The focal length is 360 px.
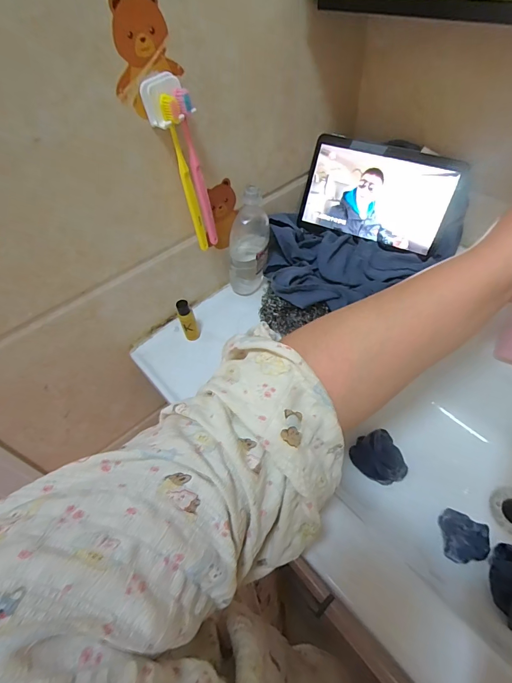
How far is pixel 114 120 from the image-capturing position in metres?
0.365

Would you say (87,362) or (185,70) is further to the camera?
(87,362)

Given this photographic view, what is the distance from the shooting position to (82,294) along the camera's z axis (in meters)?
0.446

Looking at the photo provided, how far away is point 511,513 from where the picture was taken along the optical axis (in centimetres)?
48.3

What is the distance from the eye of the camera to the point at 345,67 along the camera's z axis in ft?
1.735

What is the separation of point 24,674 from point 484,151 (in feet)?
2.105

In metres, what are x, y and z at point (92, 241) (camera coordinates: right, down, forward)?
(-0.194, -0.119, 0.427)

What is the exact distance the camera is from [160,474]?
8.69 inches

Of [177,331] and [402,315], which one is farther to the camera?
[177,331]

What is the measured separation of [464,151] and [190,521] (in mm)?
564

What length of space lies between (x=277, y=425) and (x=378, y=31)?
1.831ft

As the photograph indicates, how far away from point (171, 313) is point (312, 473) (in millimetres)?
375

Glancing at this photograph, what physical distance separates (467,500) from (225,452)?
1.366ft

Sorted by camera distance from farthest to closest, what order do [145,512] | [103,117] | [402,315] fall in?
[103,117], [402,315], [145,512]

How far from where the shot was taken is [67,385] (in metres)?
0.510

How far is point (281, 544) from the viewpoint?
281 mm

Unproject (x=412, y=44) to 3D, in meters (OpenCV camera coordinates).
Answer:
(0.202, -0.384, 0.464)

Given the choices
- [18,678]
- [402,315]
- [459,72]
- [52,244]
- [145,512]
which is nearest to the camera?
[18,678]

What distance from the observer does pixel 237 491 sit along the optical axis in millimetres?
239

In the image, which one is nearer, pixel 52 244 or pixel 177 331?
pixel 52 244

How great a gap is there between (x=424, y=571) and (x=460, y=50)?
2.103ft

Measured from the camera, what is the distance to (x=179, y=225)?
48.1 cm

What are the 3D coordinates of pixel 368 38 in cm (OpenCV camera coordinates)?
(15.9, -42.7, 50.7)
